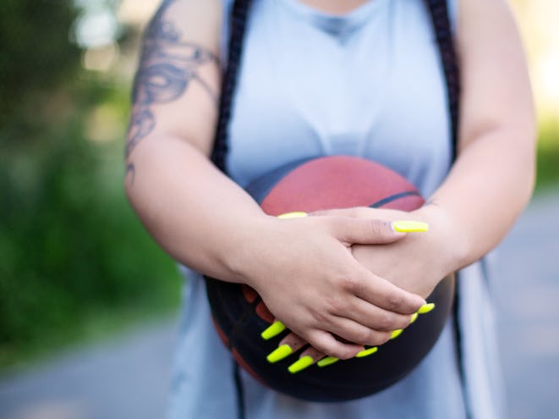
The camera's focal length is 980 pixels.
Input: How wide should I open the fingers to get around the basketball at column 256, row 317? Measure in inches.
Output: Approx. 9.4 inches
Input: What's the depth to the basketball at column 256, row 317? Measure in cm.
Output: Approx. 94.0 centimeters
